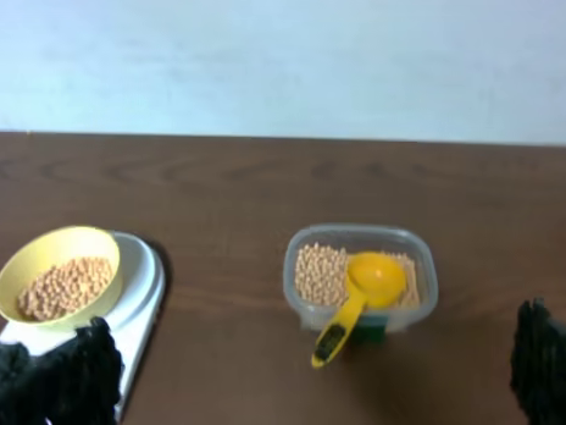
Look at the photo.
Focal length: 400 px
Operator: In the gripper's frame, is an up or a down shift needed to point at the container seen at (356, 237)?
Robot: In the gripper's frame, the vertical direction toward the container seen at (356, 237) is down.
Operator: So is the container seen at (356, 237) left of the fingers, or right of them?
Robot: Confirmed: right.
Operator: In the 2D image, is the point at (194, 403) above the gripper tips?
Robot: No.
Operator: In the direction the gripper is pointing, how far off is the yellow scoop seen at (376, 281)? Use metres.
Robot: 0.282 m or so.
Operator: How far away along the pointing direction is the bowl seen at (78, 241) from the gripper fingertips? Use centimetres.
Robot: 32.0 cm.
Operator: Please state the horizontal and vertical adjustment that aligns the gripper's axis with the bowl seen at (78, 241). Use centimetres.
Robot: The alignment correction needed for the bowl seen at (78, 241) in the gripper's own frame is 26.1 cm left and 14.4 cm down.
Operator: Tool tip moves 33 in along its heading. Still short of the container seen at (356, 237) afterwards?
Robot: No
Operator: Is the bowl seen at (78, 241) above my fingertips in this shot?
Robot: Yes.
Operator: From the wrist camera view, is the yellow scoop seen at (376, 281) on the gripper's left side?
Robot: No
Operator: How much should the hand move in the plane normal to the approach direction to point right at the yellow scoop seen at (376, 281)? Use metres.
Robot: It's 0.073 m right and 0.170 m down in the gripper's frame.
